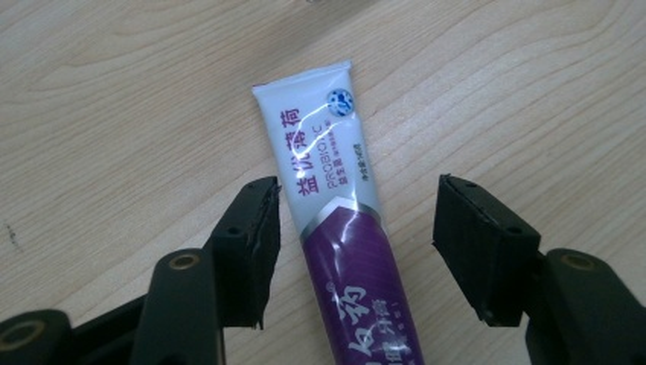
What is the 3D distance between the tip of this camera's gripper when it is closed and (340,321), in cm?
4.4

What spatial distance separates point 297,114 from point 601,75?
136 millimetres

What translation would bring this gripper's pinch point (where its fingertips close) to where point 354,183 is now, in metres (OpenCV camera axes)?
(0.003, -0.007, 0.019)

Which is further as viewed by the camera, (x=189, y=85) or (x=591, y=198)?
(x=189, y=85)

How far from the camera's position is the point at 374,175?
14.9 centimetres

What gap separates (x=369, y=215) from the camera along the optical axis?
130 millimetres

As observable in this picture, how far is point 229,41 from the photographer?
0.163 meters

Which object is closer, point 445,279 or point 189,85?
point 445,279

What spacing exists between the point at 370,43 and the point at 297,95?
4.6cm

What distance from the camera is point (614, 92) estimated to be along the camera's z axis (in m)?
0.144

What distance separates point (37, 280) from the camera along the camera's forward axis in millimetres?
156

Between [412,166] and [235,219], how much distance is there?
9.4cm

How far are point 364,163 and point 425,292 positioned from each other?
6.1 cm

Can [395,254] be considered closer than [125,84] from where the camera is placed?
Yes

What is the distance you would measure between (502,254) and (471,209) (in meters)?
0.014

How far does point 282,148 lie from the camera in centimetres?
13.8

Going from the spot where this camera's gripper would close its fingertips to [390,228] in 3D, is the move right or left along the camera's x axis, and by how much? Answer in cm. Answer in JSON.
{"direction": "right", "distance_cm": 2.0}

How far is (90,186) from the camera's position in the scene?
0.160 m

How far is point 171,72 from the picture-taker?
6.46 inches

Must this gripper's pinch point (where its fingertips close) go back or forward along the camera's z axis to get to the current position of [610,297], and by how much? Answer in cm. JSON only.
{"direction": "back", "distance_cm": 5.6}

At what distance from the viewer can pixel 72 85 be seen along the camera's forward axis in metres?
0.168

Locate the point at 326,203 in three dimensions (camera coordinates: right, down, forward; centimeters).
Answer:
(0.1, 0.8, 13.1)

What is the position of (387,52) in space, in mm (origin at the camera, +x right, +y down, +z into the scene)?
(30, -62, 156)

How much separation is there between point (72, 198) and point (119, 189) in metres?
0.025

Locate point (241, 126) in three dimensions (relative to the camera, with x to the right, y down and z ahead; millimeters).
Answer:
(-39, -27, 157)
